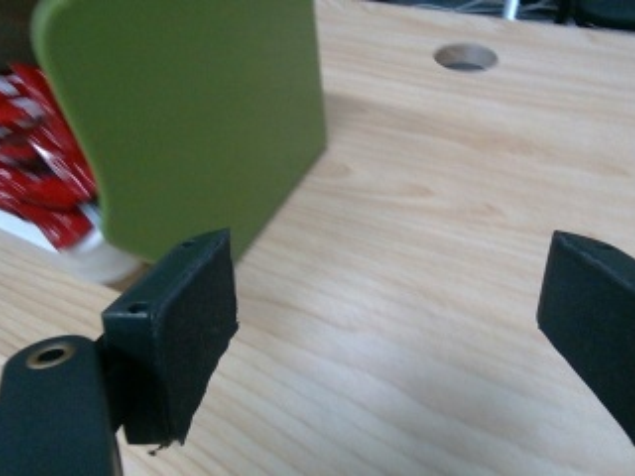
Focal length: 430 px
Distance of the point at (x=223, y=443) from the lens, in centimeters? 15.7
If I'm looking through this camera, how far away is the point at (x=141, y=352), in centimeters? 6.5
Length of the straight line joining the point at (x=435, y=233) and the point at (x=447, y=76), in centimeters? 16.5
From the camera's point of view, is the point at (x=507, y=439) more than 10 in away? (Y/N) N
